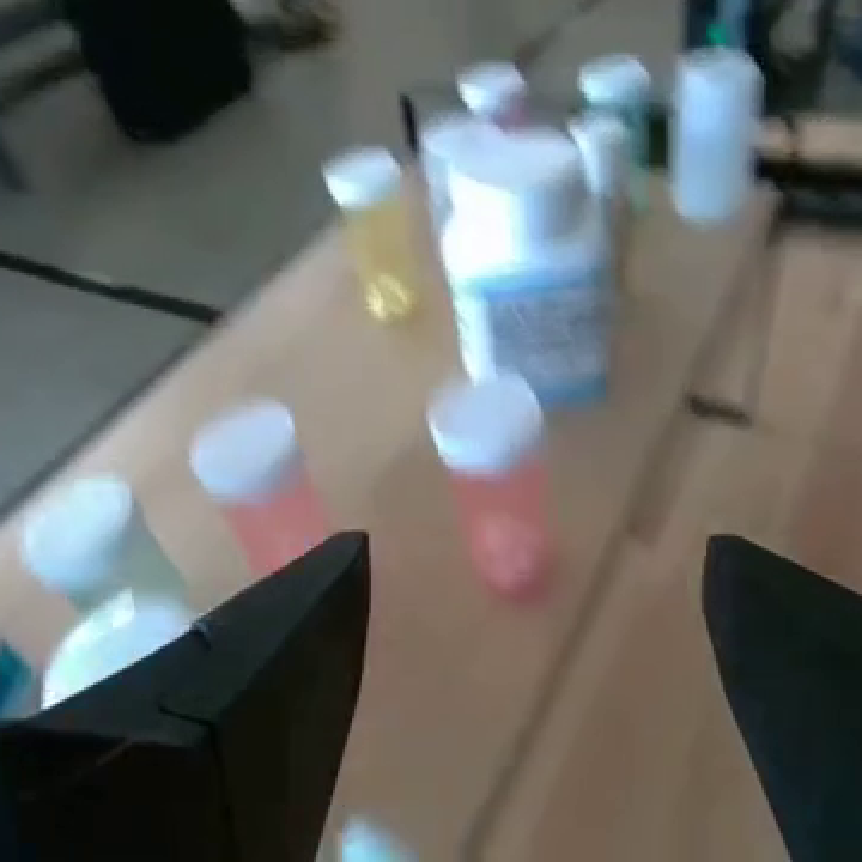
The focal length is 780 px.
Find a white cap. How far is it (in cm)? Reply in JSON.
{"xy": [484, 410], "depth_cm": 18.1}
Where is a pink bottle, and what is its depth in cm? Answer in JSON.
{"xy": [245, 453], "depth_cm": 18.5}
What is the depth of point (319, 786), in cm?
8.3
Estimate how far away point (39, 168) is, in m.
2.970
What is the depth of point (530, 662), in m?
0.201
